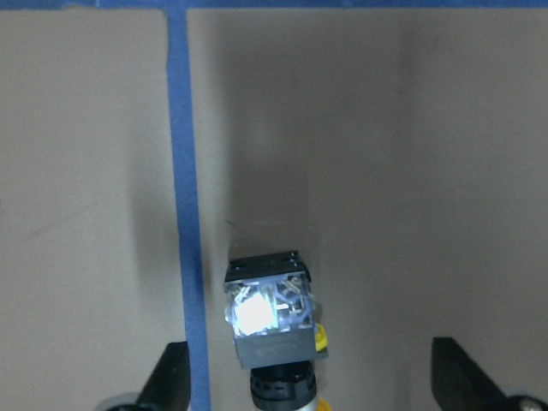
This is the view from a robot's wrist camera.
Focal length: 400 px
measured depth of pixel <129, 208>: 16.9 cm
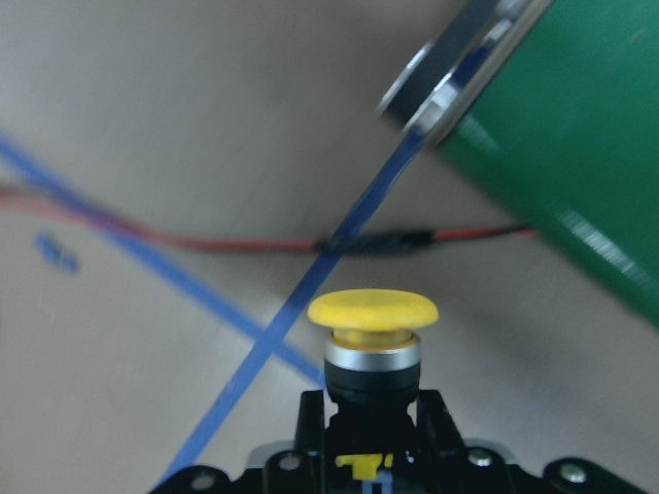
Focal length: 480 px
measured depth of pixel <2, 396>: 24.9 cm
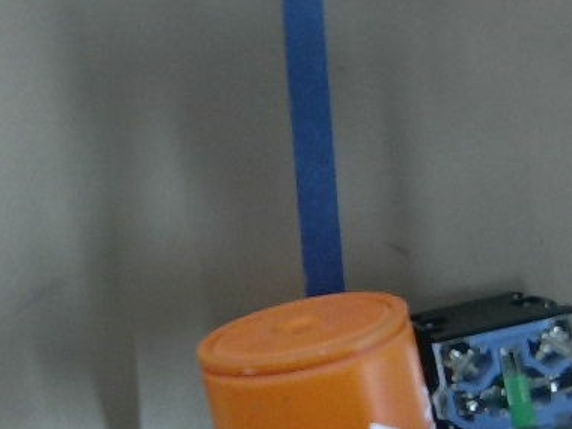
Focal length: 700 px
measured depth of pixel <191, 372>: 17.2 cm
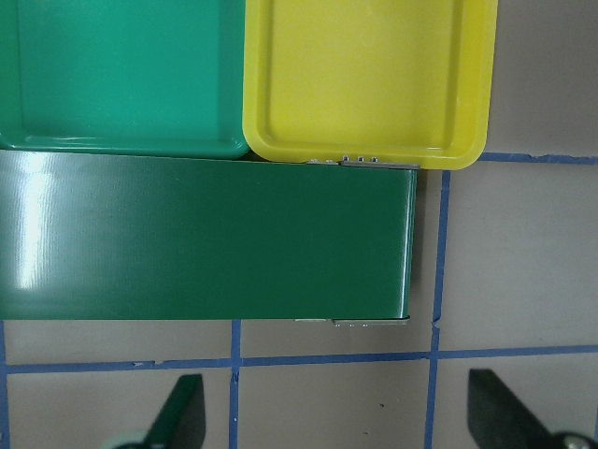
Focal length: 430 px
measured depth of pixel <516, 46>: 49.8 cm
